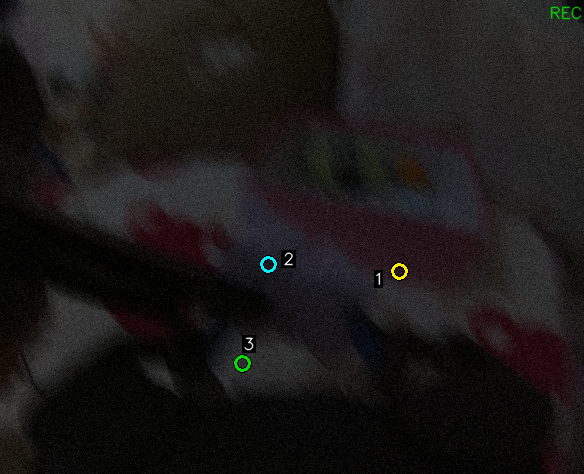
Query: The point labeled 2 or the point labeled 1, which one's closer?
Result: the point labeled 2
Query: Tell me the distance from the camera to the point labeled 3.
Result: roughly 0.283 meters
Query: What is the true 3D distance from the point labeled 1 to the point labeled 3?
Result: roughly 0.212 meters
